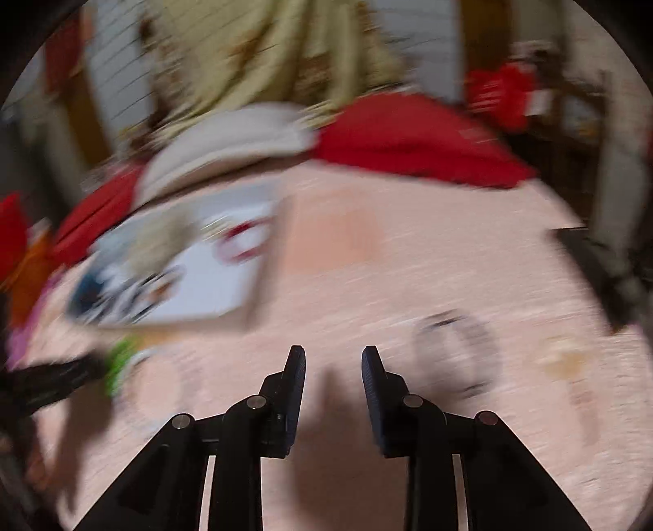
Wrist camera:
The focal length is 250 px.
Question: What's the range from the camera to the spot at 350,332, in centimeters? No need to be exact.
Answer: 18 cm

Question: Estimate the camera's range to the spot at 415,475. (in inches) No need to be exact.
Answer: 2 in

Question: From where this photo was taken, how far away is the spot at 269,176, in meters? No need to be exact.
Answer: 0.39 m

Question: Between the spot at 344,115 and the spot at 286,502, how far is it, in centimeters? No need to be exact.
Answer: 54 cm

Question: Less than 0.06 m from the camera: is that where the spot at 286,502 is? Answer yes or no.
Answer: no

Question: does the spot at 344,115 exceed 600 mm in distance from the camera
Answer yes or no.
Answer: no

